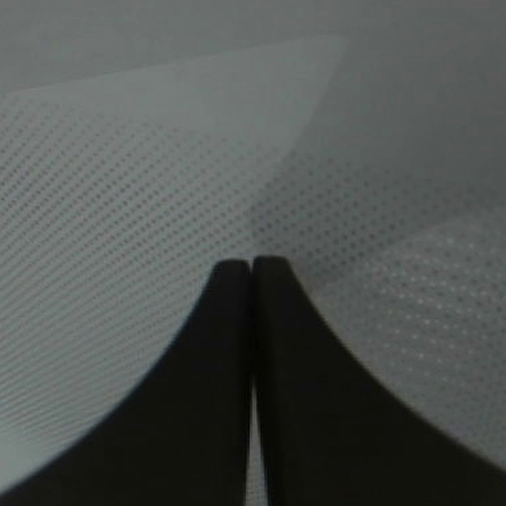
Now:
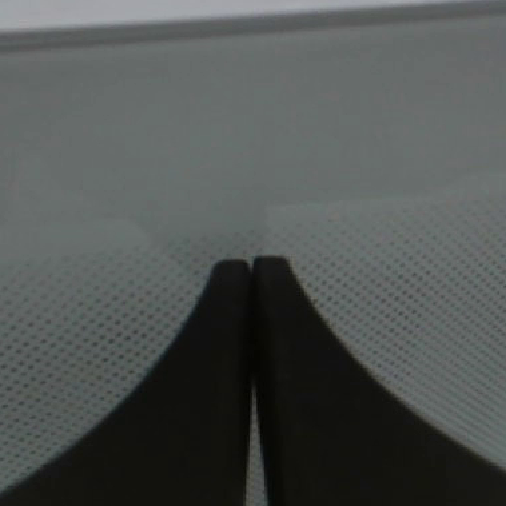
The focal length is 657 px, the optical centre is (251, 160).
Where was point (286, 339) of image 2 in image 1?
on the gripper
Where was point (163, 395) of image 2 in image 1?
on the gripper
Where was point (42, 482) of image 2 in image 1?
on the gripper
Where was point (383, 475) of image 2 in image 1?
on the gripper
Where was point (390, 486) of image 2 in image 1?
on the gripper
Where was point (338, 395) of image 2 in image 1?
on the gripper
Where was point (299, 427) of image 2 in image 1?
on the gripper
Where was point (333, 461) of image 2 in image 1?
on the gripper
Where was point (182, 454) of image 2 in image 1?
on the gripper
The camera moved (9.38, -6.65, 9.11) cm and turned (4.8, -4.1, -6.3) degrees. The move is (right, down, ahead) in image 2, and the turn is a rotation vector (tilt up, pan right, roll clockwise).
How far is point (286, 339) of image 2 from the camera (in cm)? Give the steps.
Match in image 1: it moves with the camera, so can't triangulate
Estimated depth: about 8.9 cm
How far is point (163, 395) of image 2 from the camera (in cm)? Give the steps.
Match in image 1: it moves with the camera, so can't triangulate
Estimated depth: about 7.7 cm
